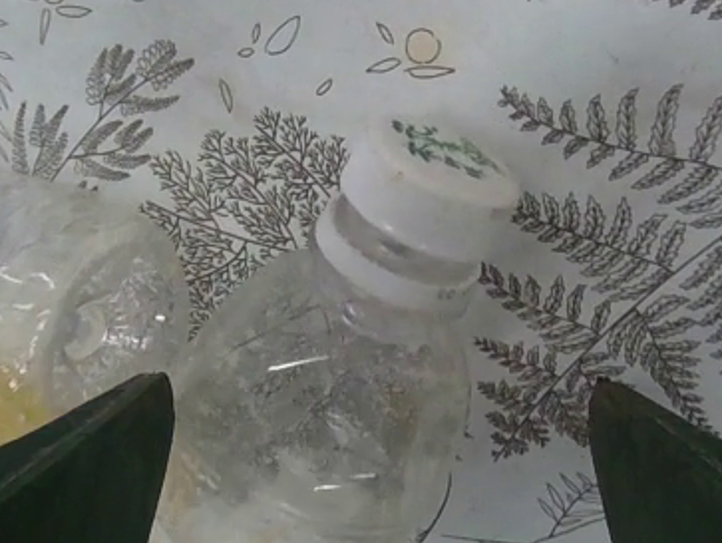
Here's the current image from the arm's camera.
spatial distance the surface at (x=611, y=128) to the surface at (x=197, y=187): 101 mm
farther one between the surface at (x=112, y=120) and the surface at (x=611, y=128): The surface at (x=112, y=120)
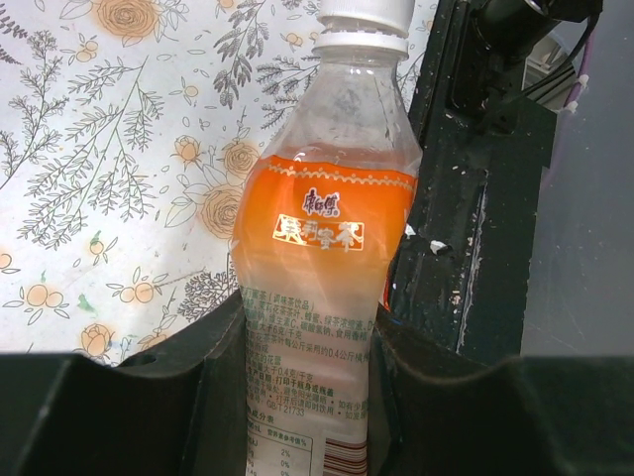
spatial distance the surface at (x=226, y=251) to the surface at (x=289, y=16): 210 mm
farther one between the surface at (x=562, y=339) and the surface at (x=369, y=57): The surface at (x=562, y=339)
